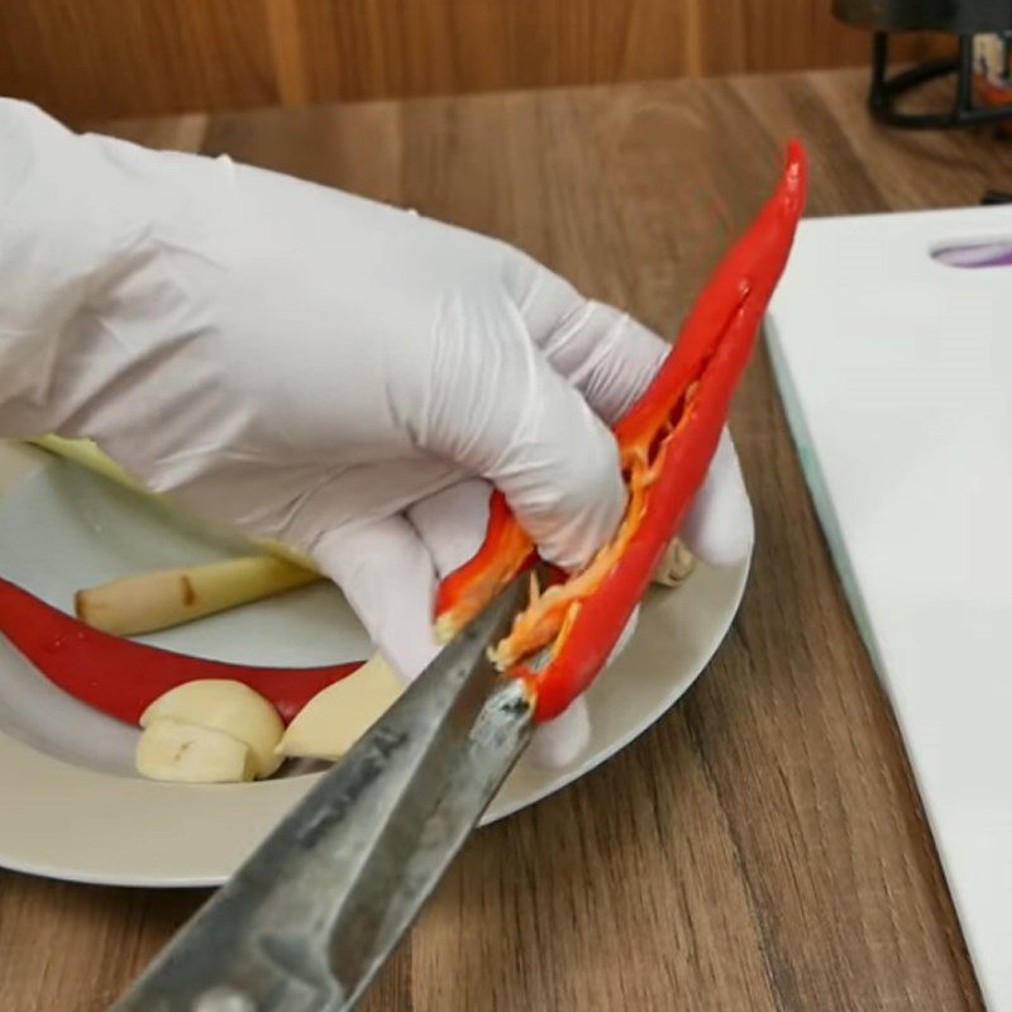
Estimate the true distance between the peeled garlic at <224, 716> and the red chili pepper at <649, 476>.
10.9 centimetres
